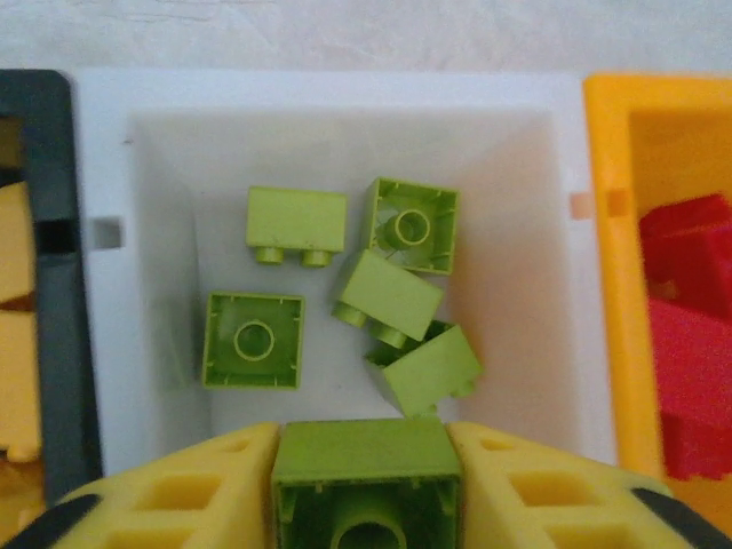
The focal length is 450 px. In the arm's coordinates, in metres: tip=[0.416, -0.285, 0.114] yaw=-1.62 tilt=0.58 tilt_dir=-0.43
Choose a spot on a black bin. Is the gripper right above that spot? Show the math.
Black bin: pixel (46, 172)
Spot straight below the gripper: (363, 445)
Gap right in the picture ~ -0.064 m
Gap up in the picture ~ 0.055 m
Picture right, in the arm's axes = (cos(yaw), sin(yaw)) = (cos(-1.62), sin(-1.62)) = (-0.049, -0.999)
Picture up, in the arm's axes = (-sin(yaw), cos(yaw)) = (0.999, -0.049)
Move = gap right * picture right + gap up * picture up = -0.064 * (-0.049, -0.999) + 0.055 * (0.999, -0.049) = (0.058, 0.061) m
Target = tip + move = (0.416, -0.285) + (0.058, 0.061) = (0.474, -0.224) m
Length of the move = sqrt(0.058**2 + 0.061**2) = 0.084 m
Lined up (within 0.02 m)? 0.084 >= 0.02, so no
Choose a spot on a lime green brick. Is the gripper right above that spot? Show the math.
Lime green brick: pixel (366, 458)
Spot straight below the gripper: (363, 445)
Gap right in the picture ~ -0.004 m
Gap up in the picture ~ 0.003 m
Picture right, in the arm's axes = (cos(yaw), sin(yaw)) = (cos(-1.62), sin(-1.62)) = (-0.049, -0.999)
Picture up, in the arm's axes = (-sin(yaw), cos(yaw)) = (0.999, -0.049)
Move = gap right * picture right + gap up * picture up = -0.004 * (-0.049, -0.999) + 0.003 * (0.999, -0.049) = (0.003, 0.004) m
Target = tip + move = (0.416, -0.285) + (0.003, 0.004) = (0.419, -0.281) m
Length of the move = sqrt(0.003**2 + 0.004**2) = 0.005 m
Lined up (within 0.02 m)? 0.005 < 0.02, so yes
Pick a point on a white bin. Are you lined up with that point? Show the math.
White bin: pixel (332, 92)
Spot straight below the gripper: (363, 445)
Gap right in the picture ~ -0.006 m
Gap up in the picture ~ 0.077 m
Picture right, in the arm's axes = (cos(yaw), sin(yaw)) = (cos(-1.62), sin(-1.62)) = (-0.049, -0.999)
Picture up, in the arm's axes = (-sin(yaw), cos(yaw)) = (0.999, -0.049)
Move = gap right * picture right + gap up * picture up = -0.006 * (-0.049, -0.999) + 0.077 * (0.999, -0.049) = (0.077, 0.002) m
Target = tip + move = (0.416, -0.285) + (0.077, 0.002) = (0.493, -0.283) m
Length of the move = sqrt(0.077**2 + 0.002**2) = 0.077 m
Lined up (within 0.02 m)? 0.077 >= 0.02, so no
